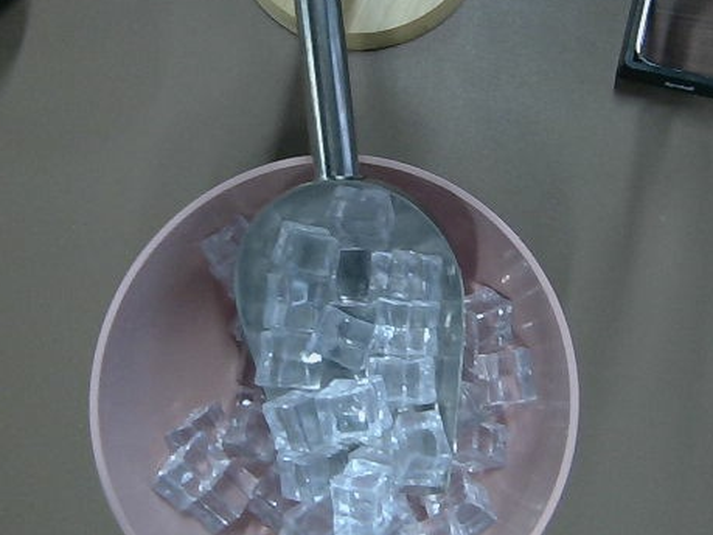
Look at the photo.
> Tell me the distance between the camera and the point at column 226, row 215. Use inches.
That's 12.8 inches.
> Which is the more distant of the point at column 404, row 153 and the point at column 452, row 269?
It would be the point at column 404, row 153.
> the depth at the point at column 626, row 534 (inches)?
Roughly 14.6 inches from the viewpoint.
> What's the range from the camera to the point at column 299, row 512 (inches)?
Looks like 12.4 inches.
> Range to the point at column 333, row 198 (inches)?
The depth is 11.9 inches.
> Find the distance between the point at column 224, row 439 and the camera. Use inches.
About 13.3 inches.
